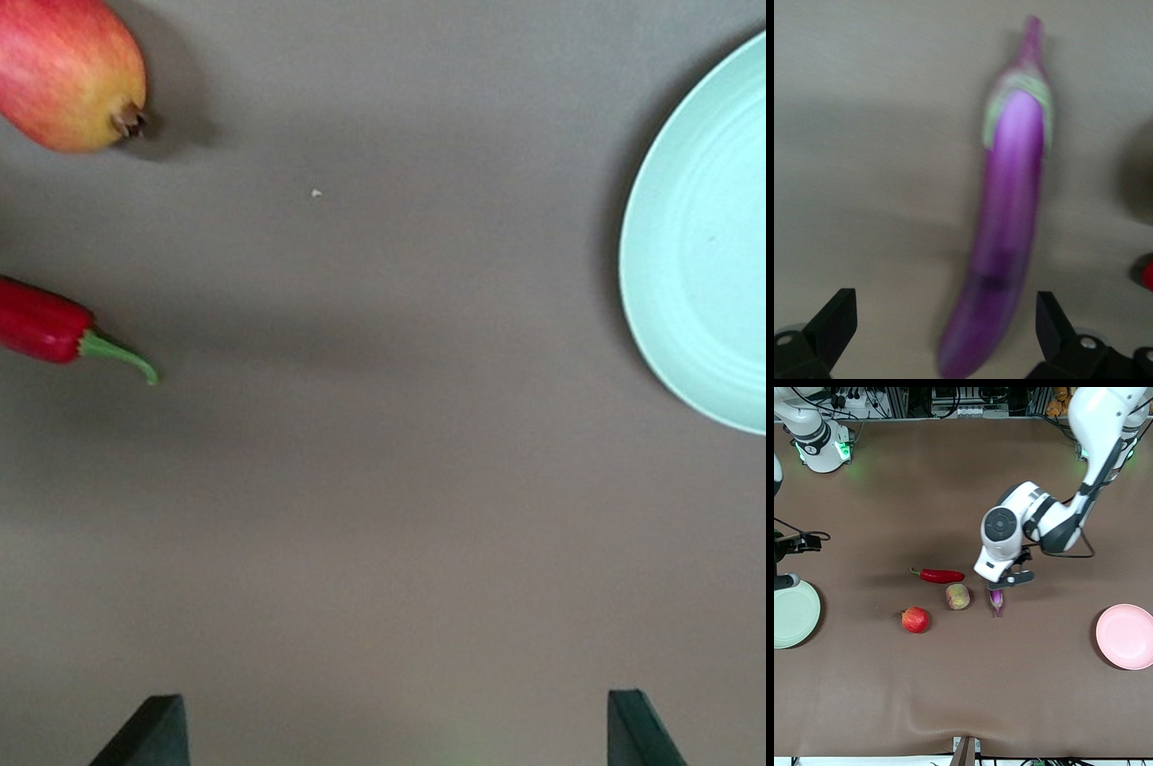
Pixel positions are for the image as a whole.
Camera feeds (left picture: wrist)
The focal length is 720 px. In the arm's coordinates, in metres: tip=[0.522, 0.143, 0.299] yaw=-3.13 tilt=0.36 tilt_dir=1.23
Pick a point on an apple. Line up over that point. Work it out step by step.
Apple: at (55, 69)
Spot straight below the gripper: (485, 327)
Offset right in the image ≈ -0.199 m
Offset up in the image ≈ 0.139 m
Image right, in the arm's axes = (cos(yaw), sin(yaw)) = (cos(-3.13), sin(-3.13)) = (-1.000, -0.012)
Image up, in the arm's axes = (-sin(yaw), cos(yaw)) = (0.012, -1.000)
Move = offset right × image right + offset up × image up = -0.199 × (-1.000, -0.012) + 0.139 × (0.012, -1.000) = (0.201, -0.137) m
New position = tip + move = (0.522, 0.143) + (0.201, -0.137) = (0.723, 0.006) m
Distance to move = √(0.201² + (-0.137)²) = 0.243 m
Already lined up (within 0.02 m)? 0.243 ≥ 0.02, so no
